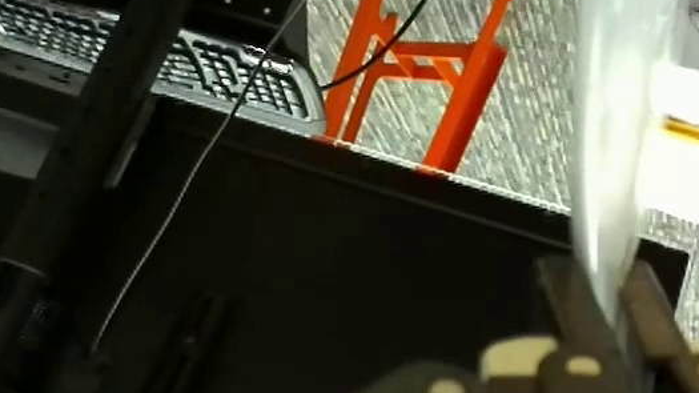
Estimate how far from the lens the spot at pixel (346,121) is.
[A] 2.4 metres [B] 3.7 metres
A
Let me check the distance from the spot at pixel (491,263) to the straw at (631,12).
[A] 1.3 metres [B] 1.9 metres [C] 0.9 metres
C
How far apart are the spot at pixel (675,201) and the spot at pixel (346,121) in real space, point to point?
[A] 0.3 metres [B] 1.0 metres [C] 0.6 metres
B
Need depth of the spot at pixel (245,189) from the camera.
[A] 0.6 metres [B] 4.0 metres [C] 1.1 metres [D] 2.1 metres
C
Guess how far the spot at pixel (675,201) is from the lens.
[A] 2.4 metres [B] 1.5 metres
B
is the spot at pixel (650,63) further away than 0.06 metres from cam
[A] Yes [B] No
A
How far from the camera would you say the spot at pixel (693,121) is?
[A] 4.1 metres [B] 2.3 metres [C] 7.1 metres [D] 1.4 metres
D
